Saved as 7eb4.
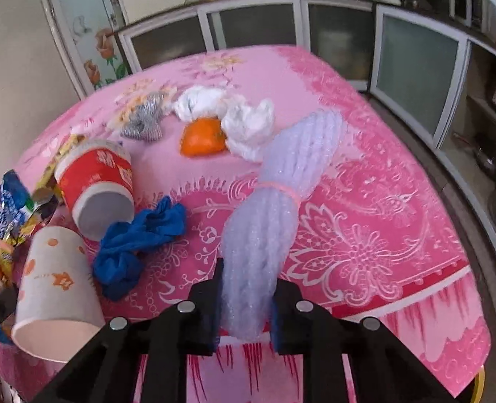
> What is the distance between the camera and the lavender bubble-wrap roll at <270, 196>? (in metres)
0.110m
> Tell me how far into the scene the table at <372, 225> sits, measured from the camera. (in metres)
0.145m
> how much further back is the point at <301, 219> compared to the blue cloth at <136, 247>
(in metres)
0.025m
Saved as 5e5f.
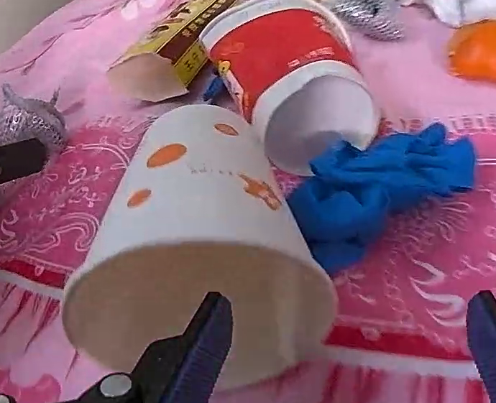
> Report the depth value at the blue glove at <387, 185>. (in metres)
0.149m
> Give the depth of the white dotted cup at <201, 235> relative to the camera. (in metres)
0.098m
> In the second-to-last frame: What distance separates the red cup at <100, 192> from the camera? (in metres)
0.138m
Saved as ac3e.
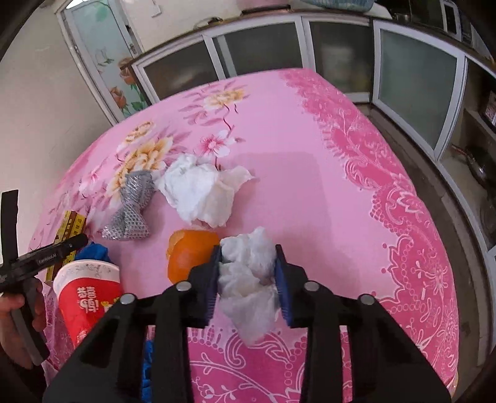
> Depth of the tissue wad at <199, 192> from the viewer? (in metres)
0.153m
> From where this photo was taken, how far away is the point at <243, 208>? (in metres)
0.173m
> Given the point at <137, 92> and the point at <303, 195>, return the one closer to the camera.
The point at <303, 195>
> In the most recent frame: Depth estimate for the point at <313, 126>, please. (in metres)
0.224m
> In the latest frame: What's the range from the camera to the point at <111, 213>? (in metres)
0.219m
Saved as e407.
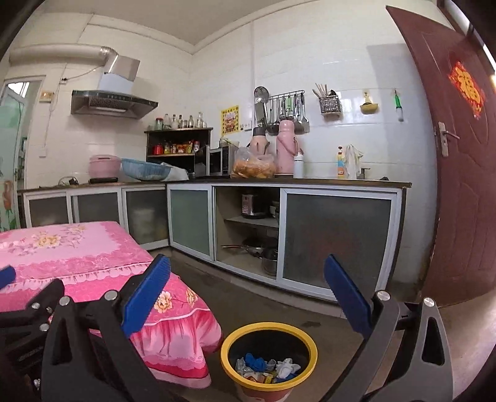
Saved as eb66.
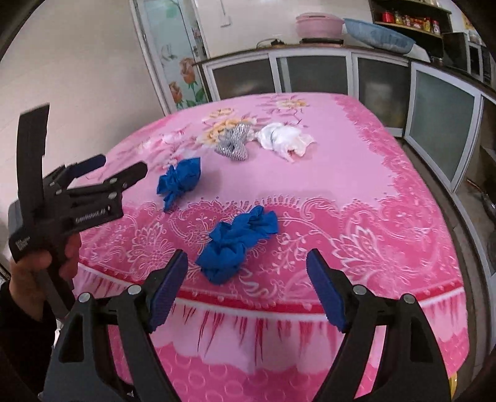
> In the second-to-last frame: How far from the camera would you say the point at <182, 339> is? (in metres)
0.319m
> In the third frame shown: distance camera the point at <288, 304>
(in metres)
0.071m
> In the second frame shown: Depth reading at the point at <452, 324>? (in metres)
0.129m
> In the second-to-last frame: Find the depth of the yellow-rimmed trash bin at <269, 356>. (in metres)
0.513m
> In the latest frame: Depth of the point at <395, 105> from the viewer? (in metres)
0.892m
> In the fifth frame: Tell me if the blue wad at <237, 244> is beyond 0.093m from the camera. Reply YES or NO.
YES
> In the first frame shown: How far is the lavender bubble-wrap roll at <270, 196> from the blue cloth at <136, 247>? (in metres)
0.094m
